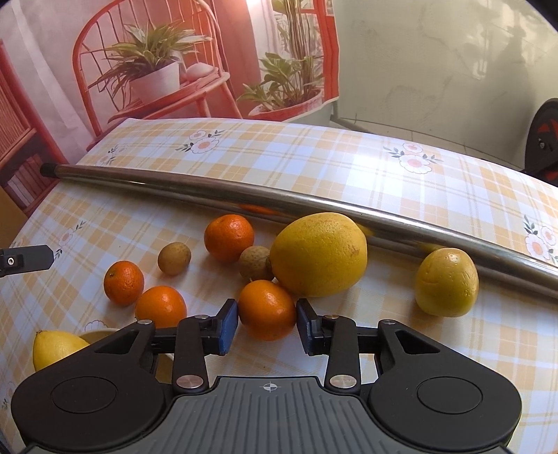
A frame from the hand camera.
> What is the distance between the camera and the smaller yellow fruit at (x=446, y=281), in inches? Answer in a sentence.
Looking through the camera, the smaller yellow fruit at (x=446, y=281) is about 5.1 in away.
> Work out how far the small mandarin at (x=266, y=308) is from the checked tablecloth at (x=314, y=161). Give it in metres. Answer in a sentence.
The small mandarin at (x=266, y=308) and the checked tablecloth at (x=314, y=161) sit about 0.198 m from each other.
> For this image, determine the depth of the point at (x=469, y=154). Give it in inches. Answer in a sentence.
The point at (x=469, y=154) is at a depth of 36.8 in.
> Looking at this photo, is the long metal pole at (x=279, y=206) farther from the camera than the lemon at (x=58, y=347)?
yes
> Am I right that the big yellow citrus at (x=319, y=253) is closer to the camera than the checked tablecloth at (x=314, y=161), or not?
yes
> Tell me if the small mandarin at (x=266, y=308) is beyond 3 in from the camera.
yes
